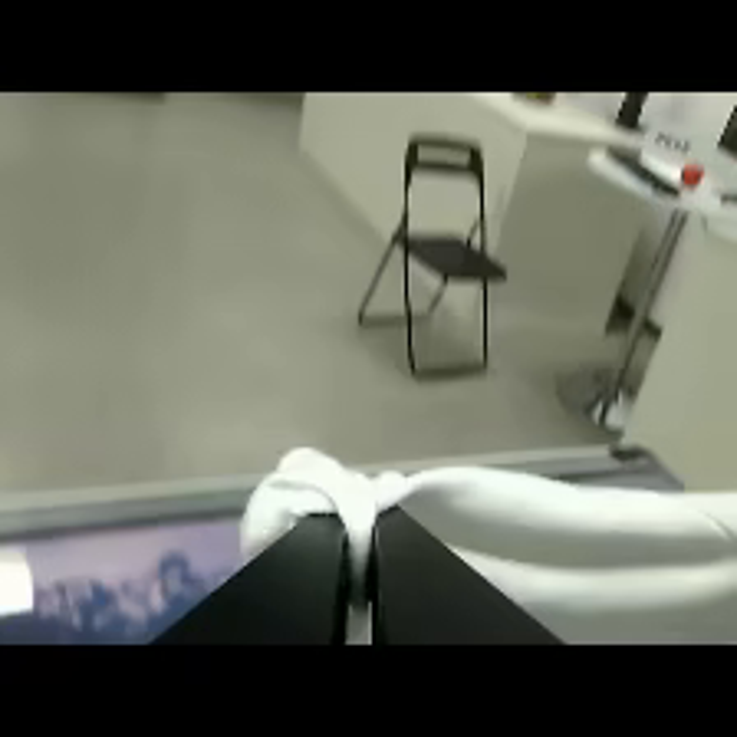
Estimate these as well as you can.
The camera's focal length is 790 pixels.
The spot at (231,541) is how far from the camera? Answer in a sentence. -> Seen from the camera, the spot at (231,541) lies at a depth of 107.9 cm.
